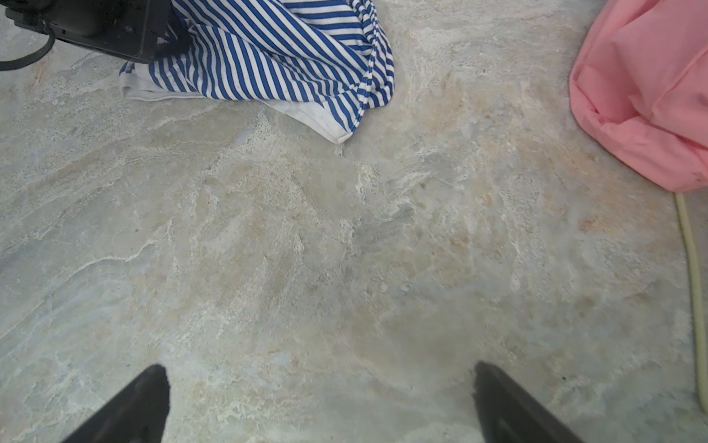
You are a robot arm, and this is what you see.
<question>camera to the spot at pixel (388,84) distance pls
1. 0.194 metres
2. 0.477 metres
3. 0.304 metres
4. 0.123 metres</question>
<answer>3</answer>
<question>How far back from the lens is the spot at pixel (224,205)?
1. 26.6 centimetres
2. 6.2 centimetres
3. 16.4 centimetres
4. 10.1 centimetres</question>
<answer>1</answer>
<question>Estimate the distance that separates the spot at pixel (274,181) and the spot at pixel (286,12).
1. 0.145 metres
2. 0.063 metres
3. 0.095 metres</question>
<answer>1</answer>
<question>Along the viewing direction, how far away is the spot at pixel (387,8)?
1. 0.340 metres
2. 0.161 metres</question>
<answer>1</answer>
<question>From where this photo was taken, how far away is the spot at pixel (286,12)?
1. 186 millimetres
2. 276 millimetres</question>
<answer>2</answer>
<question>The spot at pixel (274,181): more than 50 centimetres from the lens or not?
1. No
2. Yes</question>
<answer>1</answer>
